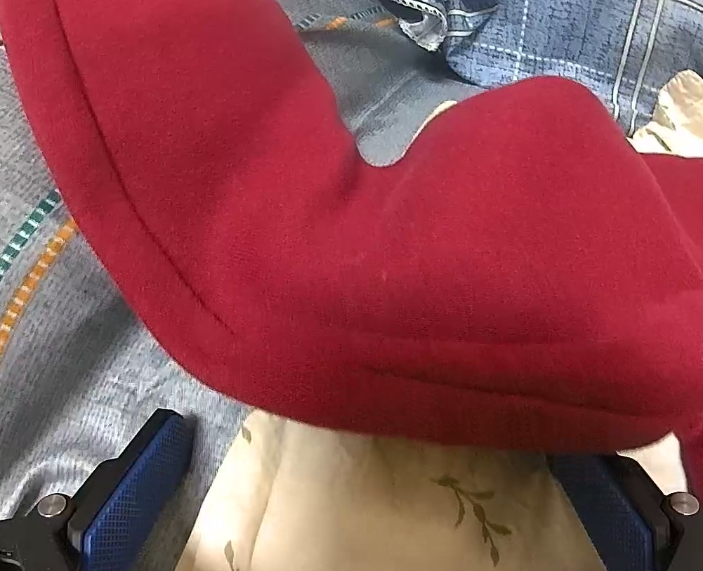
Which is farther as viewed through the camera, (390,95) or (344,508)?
(390,95)

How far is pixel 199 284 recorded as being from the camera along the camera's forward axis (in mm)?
96

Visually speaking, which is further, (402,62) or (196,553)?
(402,62)

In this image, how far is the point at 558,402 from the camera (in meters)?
0.076

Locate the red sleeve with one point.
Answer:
(194, 104)

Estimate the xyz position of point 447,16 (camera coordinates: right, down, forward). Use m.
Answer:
(0.056, -0.160, 0.219)

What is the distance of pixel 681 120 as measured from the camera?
0.200m

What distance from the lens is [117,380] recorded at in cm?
10.7

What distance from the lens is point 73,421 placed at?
3.84 inches

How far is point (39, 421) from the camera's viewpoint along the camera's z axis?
0.309 feet

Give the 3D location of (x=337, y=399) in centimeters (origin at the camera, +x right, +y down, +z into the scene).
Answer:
(-0.3, 2.3, 8.7)

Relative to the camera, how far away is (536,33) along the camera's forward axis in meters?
0.227

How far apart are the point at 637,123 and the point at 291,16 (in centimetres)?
21.8

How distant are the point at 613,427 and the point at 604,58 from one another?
0.810ft

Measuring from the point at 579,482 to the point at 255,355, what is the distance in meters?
0.076

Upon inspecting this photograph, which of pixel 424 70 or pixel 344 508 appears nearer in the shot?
pixel 344 508

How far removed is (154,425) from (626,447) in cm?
10.5

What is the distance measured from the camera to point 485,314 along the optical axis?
78 millimetres
